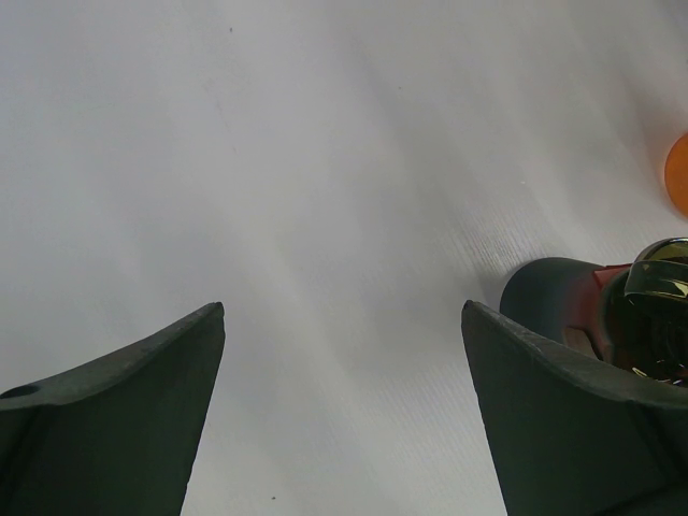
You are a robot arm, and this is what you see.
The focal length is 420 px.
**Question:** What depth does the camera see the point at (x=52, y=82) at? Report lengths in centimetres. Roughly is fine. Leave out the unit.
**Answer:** 34

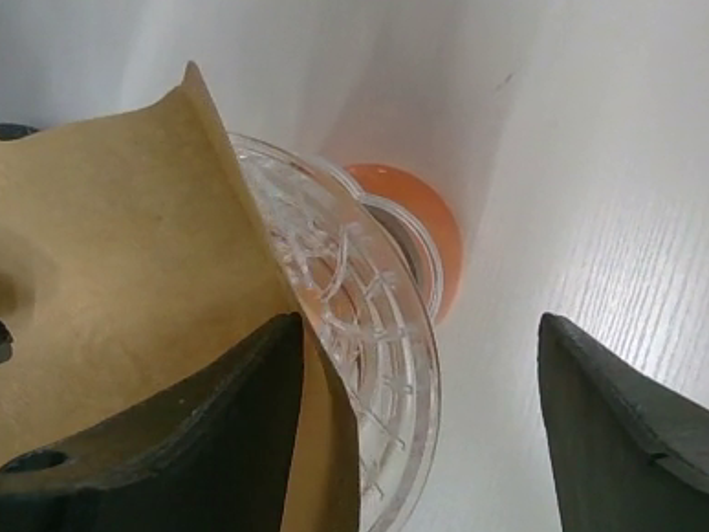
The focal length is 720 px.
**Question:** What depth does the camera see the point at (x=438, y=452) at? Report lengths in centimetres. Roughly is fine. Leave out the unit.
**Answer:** 36

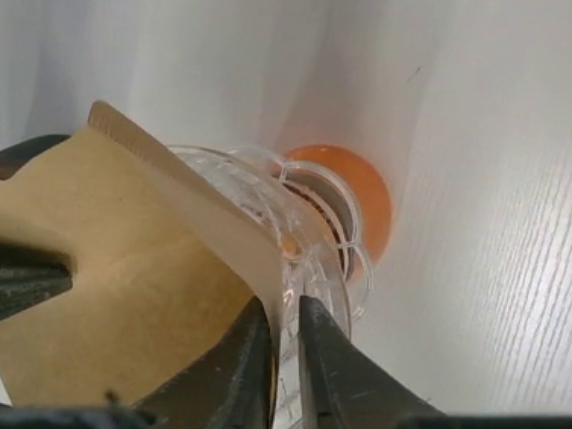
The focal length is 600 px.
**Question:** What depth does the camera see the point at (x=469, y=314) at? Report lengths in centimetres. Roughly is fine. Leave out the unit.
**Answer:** 37

